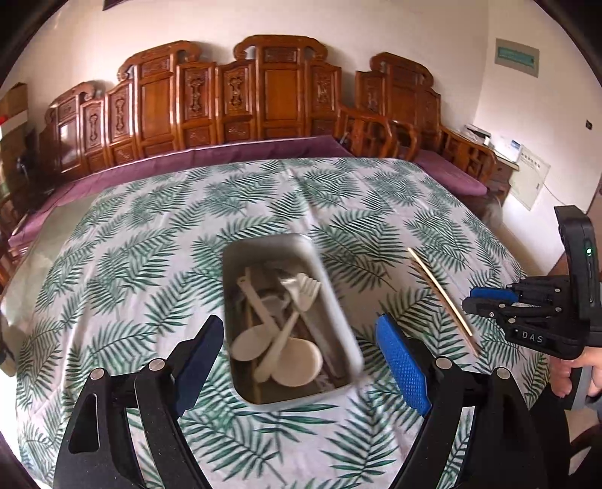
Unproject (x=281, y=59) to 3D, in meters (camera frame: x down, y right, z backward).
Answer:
(-1.066, -0.102, -0.919)

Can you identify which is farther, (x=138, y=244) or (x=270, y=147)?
(x=270, y=147)

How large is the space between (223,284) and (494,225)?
199.7cm

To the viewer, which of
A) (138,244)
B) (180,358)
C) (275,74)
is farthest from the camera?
(275,74)

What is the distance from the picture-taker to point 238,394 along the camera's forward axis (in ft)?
0.536

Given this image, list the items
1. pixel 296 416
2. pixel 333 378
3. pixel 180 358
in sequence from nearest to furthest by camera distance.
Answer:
pixel 180 358 → pixel 296 416 → pixel 333 378

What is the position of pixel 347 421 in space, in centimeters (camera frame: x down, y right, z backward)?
(17.2, 4.8, -19.3)

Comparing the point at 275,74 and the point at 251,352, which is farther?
the point at 275,74

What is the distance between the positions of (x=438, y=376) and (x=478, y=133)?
2.068 meters

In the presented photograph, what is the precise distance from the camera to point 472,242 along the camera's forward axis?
43.0 cm

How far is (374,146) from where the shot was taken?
86.4 cm

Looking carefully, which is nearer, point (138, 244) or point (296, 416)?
point (296, 416)

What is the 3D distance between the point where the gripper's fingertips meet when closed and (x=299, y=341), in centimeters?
12.6

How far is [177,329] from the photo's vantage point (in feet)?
0.833

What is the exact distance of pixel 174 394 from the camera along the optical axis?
0.210ft

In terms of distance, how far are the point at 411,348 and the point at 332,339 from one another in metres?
0.186

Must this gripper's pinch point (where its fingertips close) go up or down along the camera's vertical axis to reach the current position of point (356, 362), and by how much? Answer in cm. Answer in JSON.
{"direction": "down", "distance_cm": 7.0}

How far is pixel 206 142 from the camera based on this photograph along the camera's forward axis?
1.081 m

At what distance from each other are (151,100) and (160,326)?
50.76 inches

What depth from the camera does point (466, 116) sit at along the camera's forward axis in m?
1.307

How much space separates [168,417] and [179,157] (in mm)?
1182

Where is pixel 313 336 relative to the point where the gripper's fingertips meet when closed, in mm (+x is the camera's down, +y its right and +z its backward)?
(61, 16, -132)

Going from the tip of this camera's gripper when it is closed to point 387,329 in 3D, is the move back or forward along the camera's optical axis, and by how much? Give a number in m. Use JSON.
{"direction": "back", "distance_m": 0.025}

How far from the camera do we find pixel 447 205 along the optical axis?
0.538 metres

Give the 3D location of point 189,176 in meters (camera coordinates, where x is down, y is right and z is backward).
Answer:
(-0.215, -0.302, -0.551)

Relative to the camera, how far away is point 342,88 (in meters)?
1.105

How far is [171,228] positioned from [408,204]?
0.529 m
